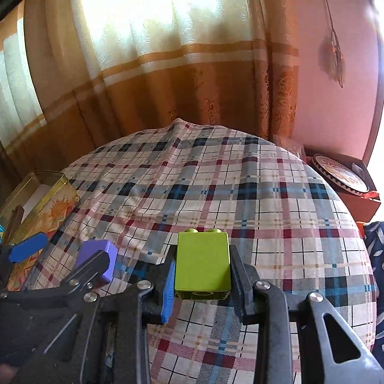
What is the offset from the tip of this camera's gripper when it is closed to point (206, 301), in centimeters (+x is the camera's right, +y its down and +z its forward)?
(0.2, 3.6, -1.0)

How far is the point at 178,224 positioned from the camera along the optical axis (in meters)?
0.18

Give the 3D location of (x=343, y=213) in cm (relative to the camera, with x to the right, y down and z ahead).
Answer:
(14.7, 1.9, 13.1)

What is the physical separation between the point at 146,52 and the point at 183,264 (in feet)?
1.94

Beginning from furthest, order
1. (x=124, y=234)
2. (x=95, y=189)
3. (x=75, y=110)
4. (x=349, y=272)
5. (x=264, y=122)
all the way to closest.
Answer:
(x=75, y=110) → (x=264, y=122) → (x=95, y=189) → (x=124, y=234) → (x=349, y=272)

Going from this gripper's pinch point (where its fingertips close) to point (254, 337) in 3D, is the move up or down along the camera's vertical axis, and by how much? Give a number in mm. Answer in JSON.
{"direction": "down", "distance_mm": 51}

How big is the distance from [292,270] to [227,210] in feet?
0.28

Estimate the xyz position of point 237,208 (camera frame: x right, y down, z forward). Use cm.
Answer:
(4.5, 1.6, 17.7)

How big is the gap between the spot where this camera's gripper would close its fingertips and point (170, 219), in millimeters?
70

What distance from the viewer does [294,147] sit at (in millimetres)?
503

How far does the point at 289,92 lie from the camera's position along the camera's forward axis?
401mm

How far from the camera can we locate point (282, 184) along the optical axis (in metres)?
0.18

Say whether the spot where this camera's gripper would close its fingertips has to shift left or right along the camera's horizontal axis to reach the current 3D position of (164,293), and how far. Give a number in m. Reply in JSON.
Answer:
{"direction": "left", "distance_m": 0.021}

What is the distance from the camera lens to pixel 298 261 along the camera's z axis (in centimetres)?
11.6

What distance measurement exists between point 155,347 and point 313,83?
2.585 feet

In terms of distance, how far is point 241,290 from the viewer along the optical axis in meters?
0.07

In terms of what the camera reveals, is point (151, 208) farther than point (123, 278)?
Yes

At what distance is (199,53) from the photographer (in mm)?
417

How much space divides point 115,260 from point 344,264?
0.678ft

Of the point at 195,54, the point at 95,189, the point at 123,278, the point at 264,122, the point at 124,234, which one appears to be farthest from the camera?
the point at 264,122

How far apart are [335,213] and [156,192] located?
0.20m

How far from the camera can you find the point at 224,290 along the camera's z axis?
0.09 metres

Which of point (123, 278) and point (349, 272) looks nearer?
point (349, 272)

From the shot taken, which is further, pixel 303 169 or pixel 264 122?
pixel 264 122

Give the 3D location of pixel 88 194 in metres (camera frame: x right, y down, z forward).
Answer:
(-0.170, 0.001, 0.262)

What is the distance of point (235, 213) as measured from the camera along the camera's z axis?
6.78 inches

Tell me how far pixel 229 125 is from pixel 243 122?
0.185 ft
